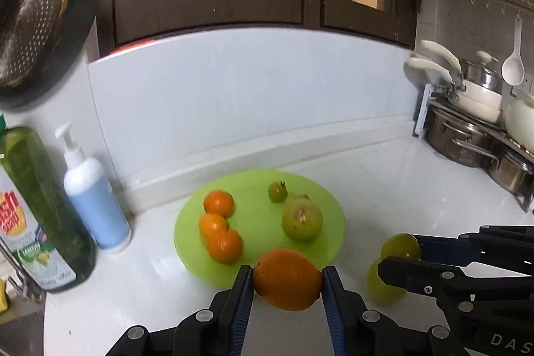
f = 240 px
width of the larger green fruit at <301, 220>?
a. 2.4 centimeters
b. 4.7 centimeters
b. 4.7 centimeters
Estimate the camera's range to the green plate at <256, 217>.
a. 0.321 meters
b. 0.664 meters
a. 0.321 meters
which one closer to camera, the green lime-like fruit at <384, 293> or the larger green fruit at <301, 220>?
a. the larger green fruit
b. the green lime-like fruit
b. the green lime-like fruit
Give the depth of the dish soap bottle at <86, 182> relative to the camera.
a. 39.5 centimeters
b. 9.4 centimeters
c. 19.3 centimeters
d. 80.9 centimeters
c. 19.3 centimeters
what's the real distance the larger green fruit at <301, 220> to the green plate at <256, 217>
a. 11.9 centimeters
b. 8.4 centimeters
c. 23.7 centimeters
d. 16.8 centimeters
b. 8.4 centimeters
